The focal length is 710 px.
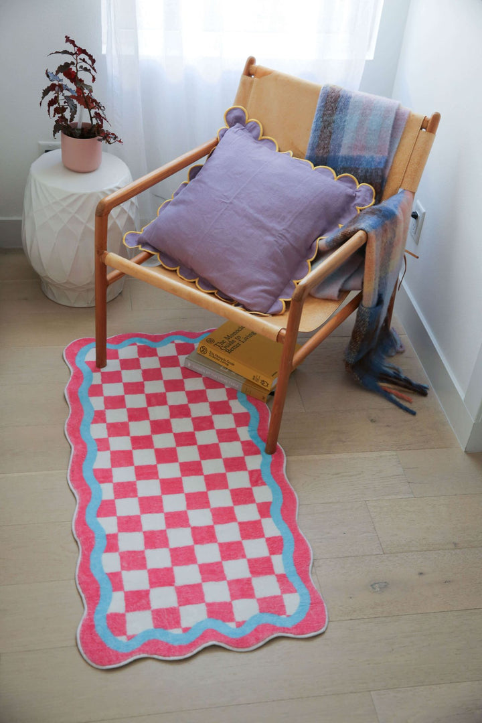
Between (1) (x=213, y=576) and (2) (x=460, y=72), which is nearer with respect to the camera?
(1) (x=213, y=576)

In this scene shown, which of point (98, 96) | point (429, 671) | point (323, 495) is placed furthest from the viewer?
point (98, 96)

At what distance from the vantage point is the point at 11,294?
223 cm

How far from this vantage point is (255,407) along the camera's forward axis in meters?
1.93

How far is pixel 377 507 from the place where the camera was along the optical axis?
5.62ft

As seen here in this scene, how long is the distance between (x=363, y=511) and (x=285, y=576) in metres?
0.27

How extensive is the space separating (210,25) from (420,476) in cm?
141

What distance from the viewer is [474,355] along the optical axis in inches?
72.8

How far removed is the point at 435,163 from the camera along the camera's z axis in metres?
2.07

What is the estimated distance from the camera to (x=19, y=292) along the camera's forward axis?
2242 mm

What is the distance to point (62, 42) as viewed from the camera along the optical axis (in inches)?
83.3

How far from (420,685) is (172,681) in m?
0.48

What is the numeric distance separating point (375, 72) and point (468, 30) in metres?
0.49

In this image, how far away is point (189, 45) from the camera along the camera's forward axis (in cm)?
212

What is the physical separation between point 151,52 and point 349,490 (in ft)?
4.61

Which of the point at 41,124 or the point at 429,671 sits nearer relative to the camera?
the point at 429,671

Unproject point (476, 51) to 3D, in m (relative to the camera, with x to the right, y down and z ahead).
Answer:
(0.60, -0.79, 1.81)

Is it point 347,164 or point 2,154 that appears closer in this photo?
point 347,164

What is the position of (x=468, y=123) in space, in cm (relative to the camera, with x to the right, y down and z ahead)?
(60, -62, 187)

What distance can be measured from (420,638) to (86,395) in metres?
1.02

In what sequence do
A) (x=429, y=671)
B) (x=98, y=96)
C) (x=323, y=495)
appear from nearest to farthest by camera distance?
(x=429, y=671), (x=323, y=495), (x=98, y=96)

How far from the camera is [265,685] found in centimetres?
136

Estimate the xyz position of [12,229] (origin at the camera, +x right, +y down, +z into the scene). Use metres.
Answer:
(-0.78, -0.45, 2.42)
